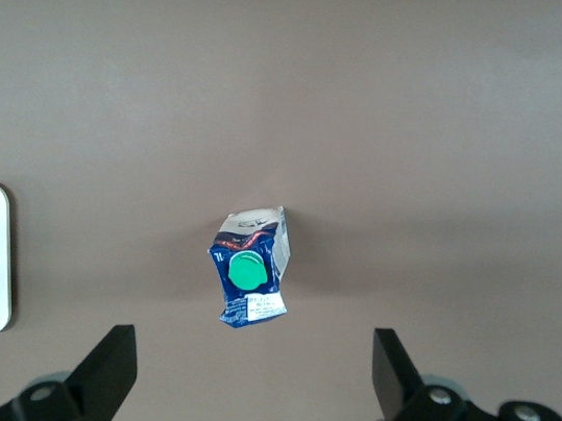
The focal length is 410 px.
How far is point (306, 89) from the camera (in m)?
0.526
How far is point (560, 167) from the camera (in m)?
0.532
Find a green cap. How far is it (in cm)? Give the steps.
Location: (246, 273)
Opposite edges: (247, 251), (247, 290)
Apparent size = 290 - 251 = 39 px
Actual size ≈ 3.4 cm
Distance = focal length × actual size / apparent size = 410 × 3.4 / 39 = 35.7 cm
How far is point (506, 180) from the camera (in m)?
0.535
